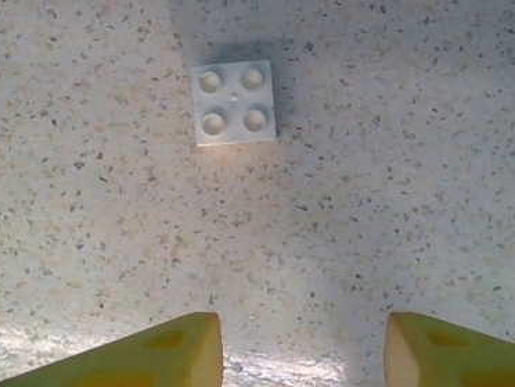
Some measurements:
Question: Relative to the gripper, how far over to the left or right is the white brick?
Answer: left by 26 mm

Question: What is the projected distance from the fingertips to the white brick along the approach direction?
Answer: 127 mm

